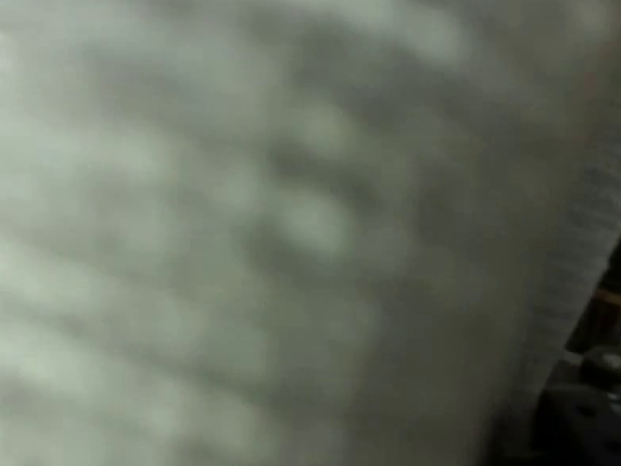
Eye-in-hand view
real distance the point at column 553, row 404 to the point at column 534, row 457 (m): 0.009
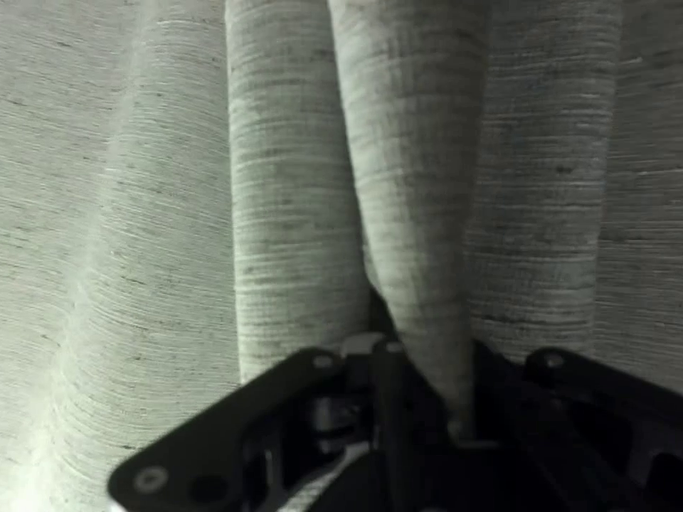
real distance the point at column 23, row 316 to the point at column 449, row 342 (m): 0.478
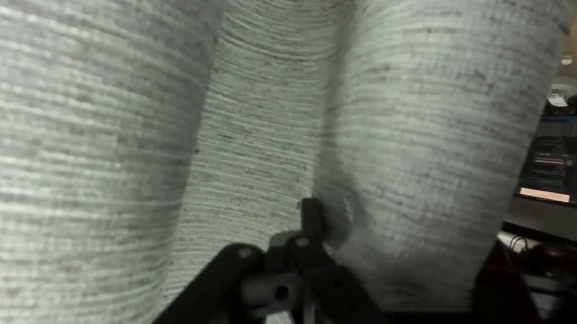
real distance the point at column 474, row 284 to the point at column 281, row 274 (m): 0.054
